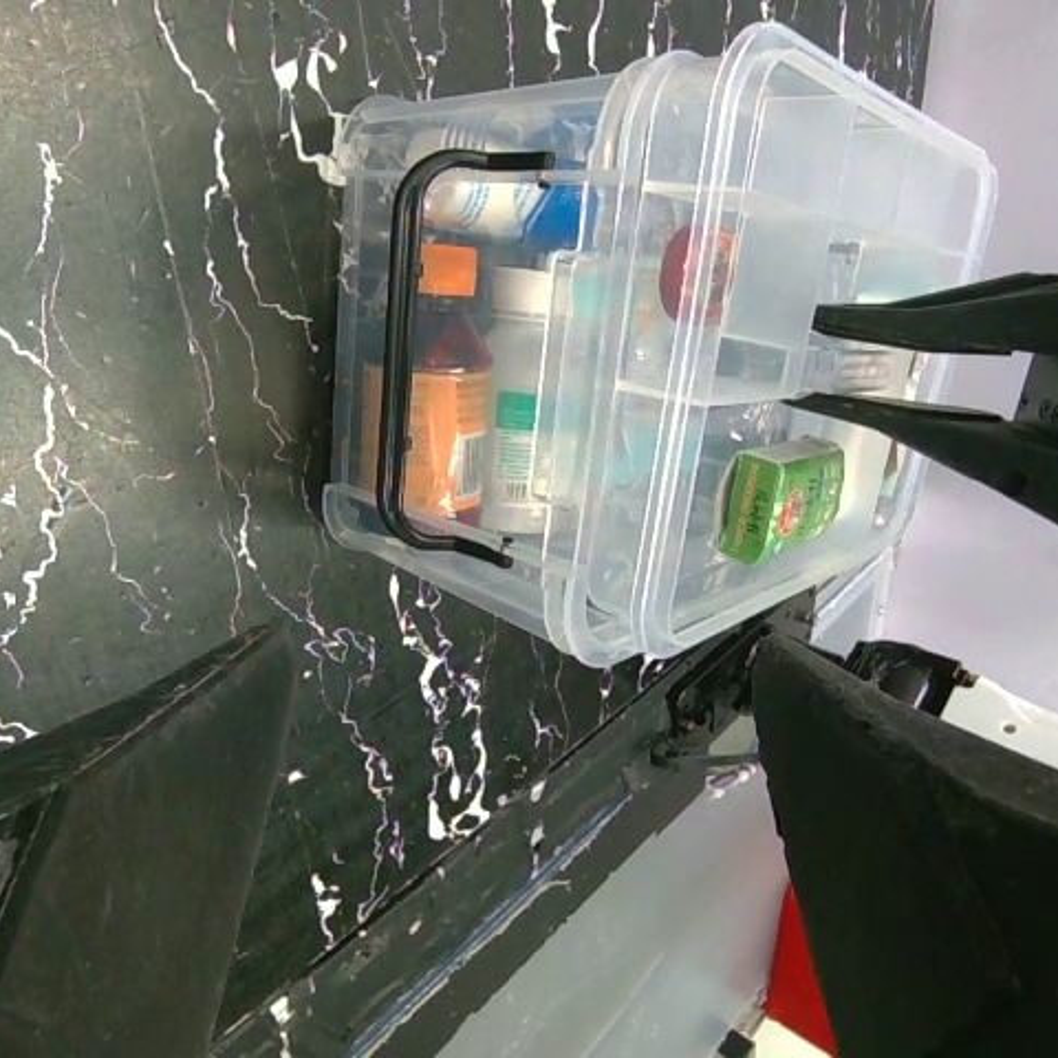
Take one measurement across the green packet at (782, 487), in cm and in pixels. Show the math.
Actual span ≈ 3.6 cm
Endpoints: (775, 553), (788, 443)
Span in pixels = √((788 − 775)² + (553 − 443)²) = 111 px
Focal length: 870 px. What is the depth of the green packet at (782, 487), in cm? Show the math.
Distance from the camera = focal length × actual span ÷ span in pixels = 870 × 3.6 ÷ 111 = 28.2 cm
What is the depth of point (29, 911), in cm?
7.1
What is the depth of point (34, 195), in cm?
22.0
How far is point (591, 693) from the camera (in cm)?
48.9
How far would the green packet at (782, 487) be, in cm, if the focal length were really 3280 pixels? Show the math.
Distance from the camera = focal length × actual span ÷ span in pixels = 3280 × 3.6 ÷ 111 = 106.4 cm
